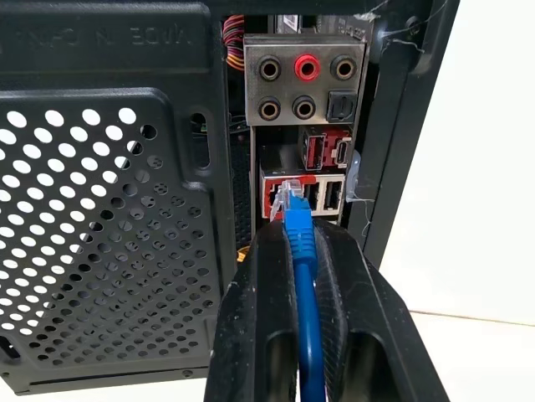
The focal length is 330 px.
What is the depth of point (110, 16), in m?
0.090
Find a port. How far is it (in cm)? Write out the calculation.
Pixel: (333, 188)
Opposite edges: (330, 209), (334, 182)
Apparent size = sqrt((334 - 330)^2 + (209 - 182)^2) = 27 px
Actual size: about 1.2 cm
Distance from the camera = focal length * actual size / apparent size = 330 * 1.2 / 27 = 14.7 cm
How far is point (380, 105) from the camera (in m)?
0.115
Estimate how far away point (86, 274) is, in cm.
14.1
